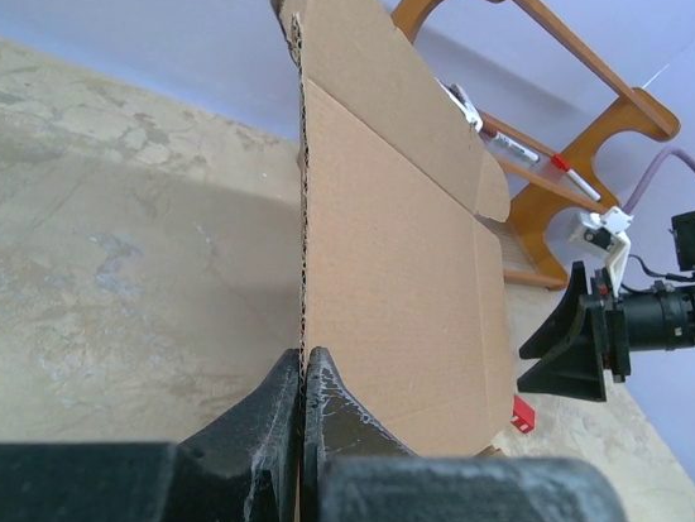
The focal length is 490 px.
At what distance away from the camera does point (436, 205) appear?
323 millimetres

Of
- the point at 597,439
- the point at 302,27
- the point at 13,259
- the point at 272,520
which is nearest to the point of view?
the point at 272,520

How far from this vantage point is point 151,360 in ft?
1.044

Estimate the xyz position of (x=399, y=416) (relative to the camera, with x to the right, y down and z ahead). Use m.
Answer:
(0.026, 0.076, 0.239)

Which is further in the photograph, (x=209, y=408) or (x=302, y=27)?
(x=209, y=408)

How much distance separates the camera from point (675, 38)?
2.669ft

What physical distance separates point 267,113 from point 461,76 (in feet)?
0.903

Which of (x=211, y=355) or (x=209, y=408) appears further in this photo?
(x=211, y=355)

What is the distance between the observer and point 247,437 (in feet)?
0.261

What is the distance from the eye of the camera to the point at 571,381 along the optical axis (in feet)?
1.535

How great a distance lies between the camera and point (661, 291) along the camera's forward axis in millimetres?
443

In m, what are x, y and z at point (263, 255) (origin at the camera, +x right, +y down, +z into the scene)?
(-0.079, -0.005, 0.462)

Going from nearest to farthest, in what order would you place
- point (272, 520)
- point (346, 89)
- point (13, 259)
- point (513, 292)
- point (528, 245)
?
point (272, 520)
point (346, 89)
point (13, 259)
point (513, 292)
point (528, 245)

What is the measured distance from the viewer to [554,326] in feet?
1.723

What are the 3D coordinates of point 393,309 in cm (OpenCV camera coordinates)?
(2.3, 2.4, 24.6)

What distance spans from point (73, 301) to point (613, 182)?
882 mm

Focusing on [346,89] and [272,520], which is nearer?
[272,520]

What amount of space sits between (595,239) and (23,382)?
44.5cm

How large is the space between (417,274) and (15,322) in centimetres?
23.7

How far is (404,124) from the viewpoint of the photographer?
0.279 meters

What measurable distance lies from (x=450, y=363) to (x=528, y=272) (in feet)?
1.944

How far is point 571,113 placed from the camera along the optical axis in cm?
83.2

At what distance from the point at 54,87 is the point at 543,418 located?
0.613m
